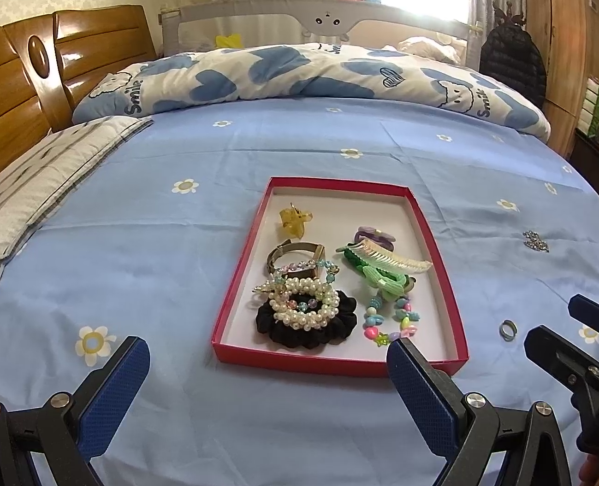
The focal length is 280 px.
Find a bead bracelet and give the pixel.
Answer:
(389, 324)

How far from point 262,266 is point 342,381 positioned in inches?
6.01

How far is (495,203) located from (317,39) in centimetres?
140.7

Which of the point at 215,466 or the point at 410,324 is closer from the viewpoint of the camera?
the point at 215,466

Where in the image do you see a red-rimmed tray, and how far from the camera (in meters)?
(234, 296), 0.260 meters

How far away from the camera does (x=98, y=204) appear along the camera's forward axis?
0.408 meters

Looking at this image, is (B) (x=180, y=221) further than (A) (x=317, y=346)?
Yes

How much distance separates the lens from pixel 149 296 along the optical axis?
0.870ft

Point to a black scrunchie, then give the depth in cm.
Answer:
(311, 336), 22.3 cm

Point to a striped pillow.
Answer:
[18,213]

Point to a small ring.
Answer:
(507,329)

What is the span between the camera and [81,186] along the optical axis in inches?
18.12

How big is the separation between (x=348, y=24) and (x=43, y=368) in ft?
5.959

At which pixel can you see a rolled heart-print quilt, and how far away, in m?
(309,74), 0.813 m

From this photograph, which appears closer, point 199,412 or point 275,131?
point 199,412

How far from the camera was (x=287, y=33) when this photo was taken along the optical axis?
1.302 meters

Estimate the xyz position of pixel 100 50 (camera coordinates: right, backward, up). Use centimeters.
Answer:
(-87.1, -84.0, 91.9)

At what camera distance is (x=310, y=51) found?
871 millimetres

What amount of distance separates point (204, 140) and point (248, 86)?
1.177ft

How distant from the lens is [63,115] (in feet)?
2.343

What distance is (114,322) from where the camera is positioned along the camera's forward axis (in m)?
0.232

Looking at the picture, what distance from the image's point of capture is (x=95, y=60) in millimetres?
820

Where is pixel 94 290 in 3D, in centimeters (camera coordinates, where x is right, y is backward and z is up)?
(-23.5, -26.4, -5.3)
